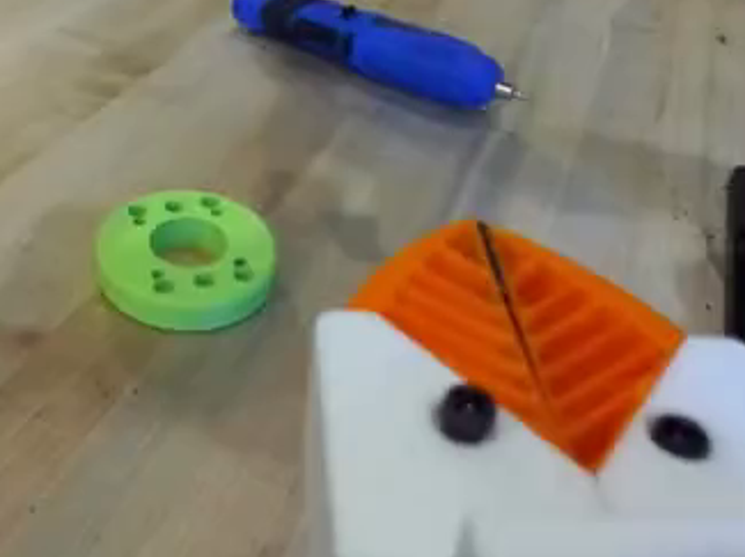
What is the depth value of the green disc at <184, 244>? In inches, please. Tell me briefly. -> Measured from the camera, the green disc at <184, 244> is 16.9 in away.
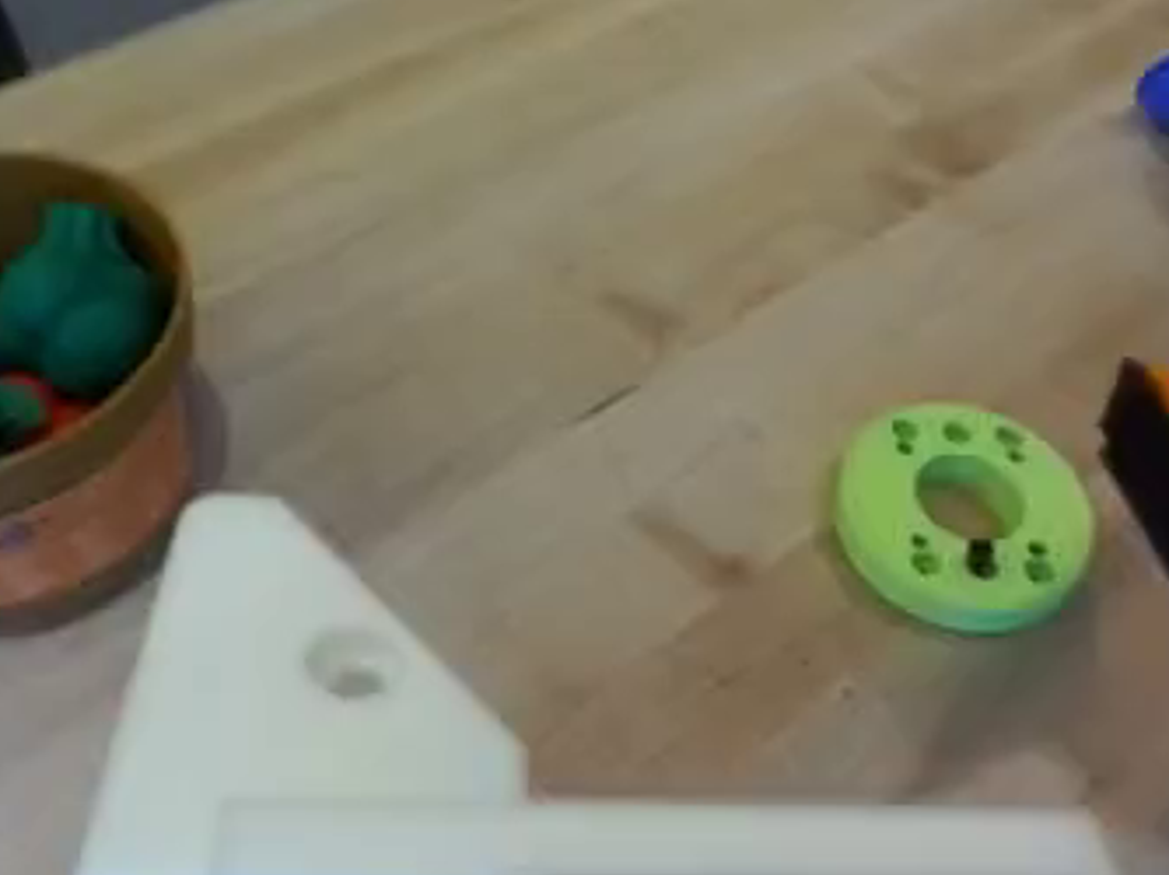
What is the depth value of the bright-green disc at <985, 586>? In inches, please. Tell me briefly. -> Measured from the camera, the bright-green disc at <985, 586> is 16.8 in away.
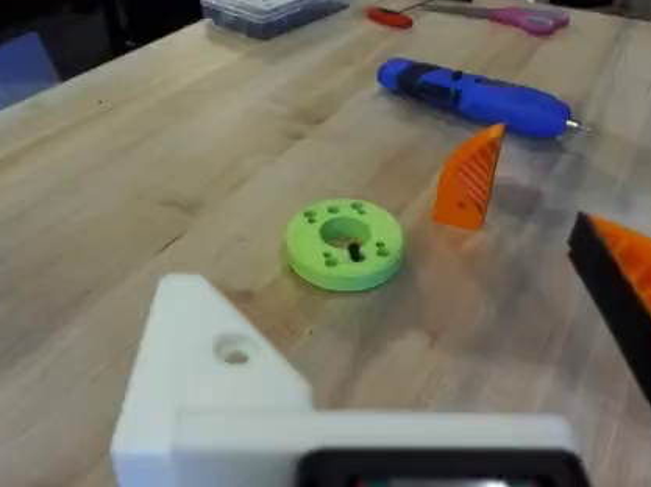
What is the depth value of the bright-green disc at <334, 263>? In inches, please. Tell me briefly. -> Measured from the camera, the bright-green disc at <334, 263> is 15.8 in away.
